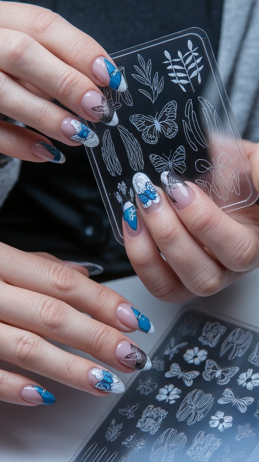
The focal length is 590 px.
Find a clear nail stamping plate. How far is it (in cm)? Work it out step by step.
Position in the image: (171, 126)
Edges: (121, 242), (167, 37)
Span in the image = √((167 - 121)² + (242 - 37)²) = 210 px
Real span ≈ 10.3 cm
Distance from the camera = focal length · real span / span in the image = 590 · 10.3 / 210 = 28.9 cm
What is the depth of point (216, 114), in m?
0.288
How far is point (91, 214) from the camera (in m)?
0.411
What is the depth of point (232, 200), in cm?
29.8
